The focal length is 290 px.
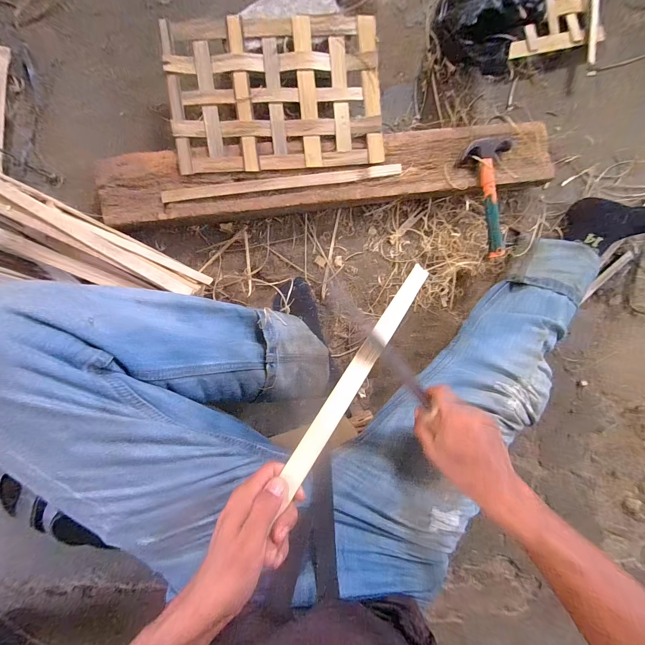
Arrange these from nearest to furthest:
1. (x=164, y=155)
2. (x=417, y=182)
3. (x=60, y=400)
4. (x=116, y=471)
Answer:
1. (x=60, y=400)
2. (x=116, y=471)
3. (x=164, y=155)
4. (x=417, y=182)

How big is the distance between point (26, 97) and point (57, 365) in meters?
0.558

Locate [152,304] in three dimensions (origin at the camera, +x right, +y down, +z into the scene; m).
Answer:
(-0.204, -0.021, 0.342)

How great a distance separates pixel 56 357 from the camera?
239 millimetres

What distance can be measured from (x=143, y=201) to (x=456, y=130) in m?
0.574

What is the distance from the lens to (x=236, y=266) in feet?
1.804

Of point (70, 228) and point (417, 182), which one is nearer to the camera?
point (70, 228)

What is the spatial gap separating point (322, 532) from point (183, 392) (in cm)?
22.0

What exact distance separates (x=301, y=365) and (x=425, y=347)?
29.5 centimetres

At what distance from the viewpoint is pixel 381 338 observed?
0.328m

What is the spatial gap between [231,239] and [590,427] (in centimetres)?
91.7

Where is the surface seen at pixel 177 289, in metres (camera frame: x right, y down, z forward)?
(-0.237, -0.055, 0.467)

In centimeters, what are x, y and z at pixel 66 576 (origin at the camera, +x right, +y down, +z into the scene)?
(-49.5, 49.1, 55.3)

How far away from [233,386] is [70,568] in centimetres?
56.9

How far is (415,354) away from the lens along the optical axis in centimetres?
60.7

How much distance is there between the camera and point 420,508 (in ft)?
1.195

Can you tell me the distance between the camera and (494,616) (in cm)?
66.2

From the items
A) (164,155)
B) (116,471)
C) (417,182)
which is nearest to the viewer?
(116,471)

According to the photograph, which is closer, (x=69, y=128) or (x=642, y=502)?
(x=69, y=128)

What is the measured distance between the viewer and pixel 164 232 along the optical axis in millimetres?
521

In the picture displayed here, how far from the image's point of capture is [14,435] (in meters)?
0.230

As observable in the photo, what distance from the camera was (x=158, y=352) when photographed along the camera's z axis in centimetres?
30.8

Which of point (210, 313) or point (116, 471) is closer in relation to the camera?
point (116, 471)
